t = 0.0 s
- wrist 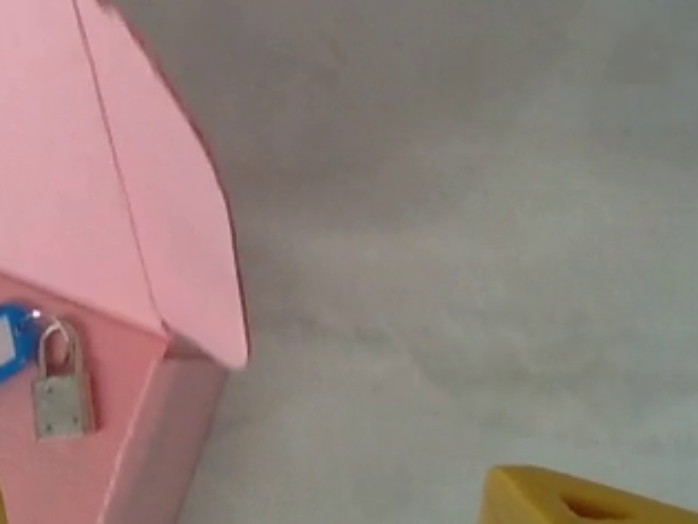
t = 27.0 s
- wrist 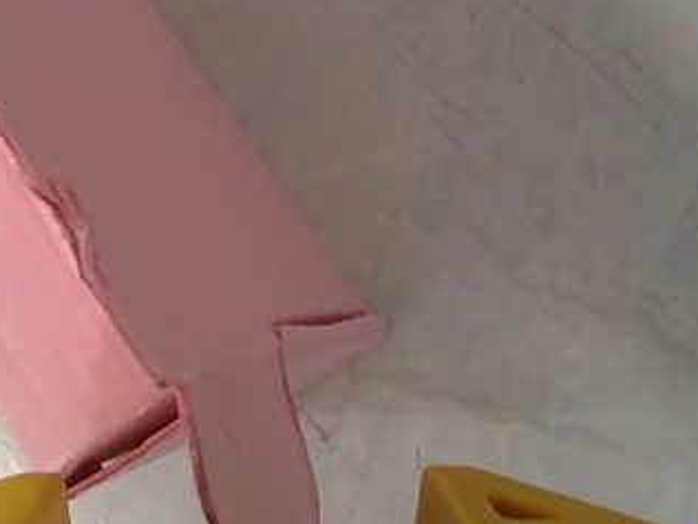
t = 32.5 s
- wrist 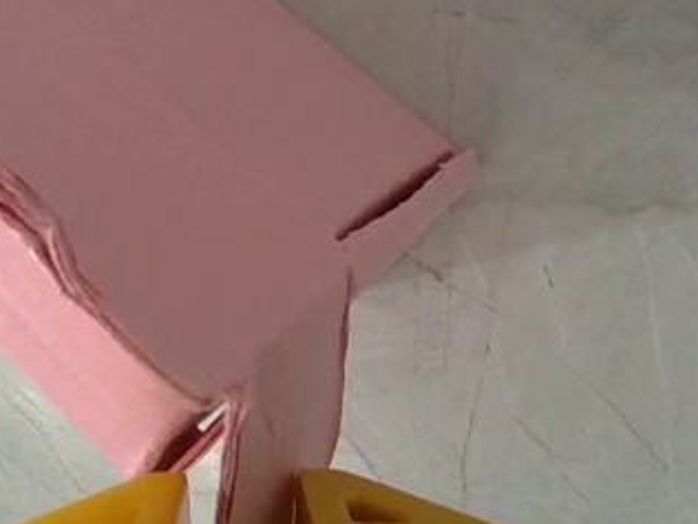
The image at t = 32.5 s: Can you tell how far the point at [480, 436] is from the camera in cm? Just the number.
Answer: 20.6
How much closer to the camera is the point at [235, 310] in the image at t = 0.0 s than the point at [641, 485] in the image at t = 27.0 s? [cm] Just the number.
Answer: 5.3
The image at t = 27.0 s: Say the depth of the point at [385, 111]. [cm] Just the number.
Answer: 22.6
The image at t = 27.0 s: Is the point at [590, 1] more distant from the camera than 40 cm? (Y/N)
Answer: N
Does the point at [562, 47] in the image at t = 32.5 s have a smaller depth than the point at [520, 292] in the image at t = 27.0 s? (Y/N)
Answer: Y
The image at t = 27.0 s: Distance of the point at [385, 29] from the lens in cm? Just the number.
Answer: 22.7
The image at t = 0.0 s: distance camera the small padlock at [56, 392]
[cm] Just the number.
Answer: 24.6
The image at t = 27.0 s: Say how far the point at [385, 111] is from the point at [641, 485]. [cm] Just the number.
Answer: 10.7
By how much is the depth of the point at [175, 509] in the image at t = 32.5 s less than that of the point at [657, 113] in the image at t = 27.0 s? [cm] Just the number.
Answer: 13.6
